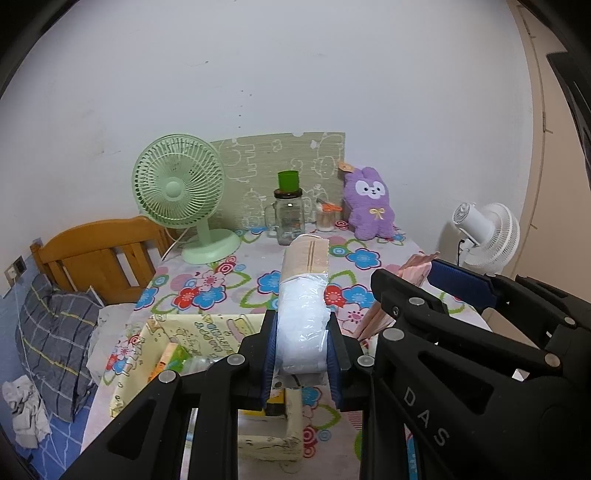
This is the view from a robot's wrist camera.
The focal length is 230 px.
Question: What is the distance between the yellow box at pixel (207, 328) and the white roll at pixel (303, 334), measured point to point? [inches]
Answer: approx 8.0 in

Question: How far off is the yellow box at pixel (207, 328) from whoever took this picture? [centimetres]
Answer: Somewhere near 26.0 cm.

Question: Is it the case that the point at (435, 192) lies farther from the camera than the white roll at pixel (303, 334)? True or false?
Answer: true

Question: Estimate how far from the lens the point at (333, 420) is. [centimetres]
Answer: Around 22.4 cm.

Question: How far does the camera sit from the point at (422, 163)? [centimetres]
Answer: Looks like 64.9 cm.

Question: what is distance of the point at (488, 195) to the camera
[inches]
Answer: The camera is 28.8 in from the point at (488, 195).

